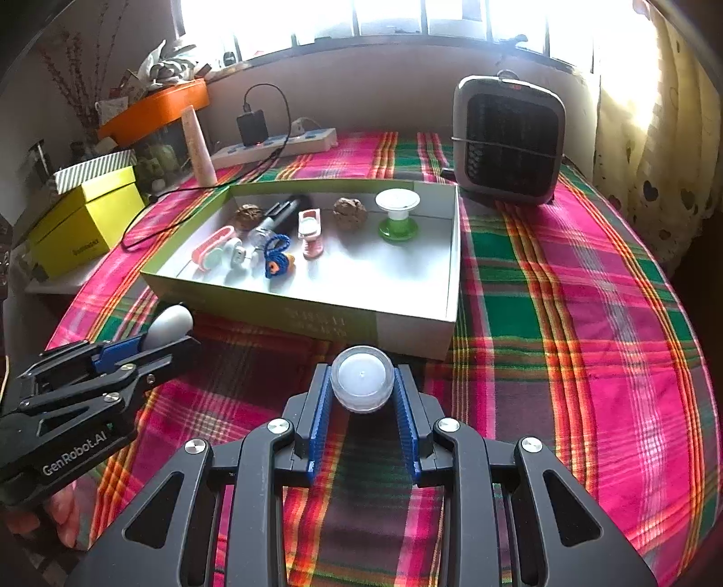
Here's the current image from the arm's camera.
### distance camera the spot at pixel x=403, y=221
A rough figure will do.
Maybe 213 mm.

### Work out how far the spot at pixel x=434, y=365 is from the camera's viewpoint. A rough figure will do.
The camera is 146 mm from the spot at pixel x=434, y=365.

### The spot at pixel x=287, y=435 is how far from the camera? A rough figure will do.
74 mm or so.

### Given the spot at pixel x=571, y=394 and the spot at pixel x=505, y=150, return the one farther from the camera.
the spot at pixel x=505, y=150

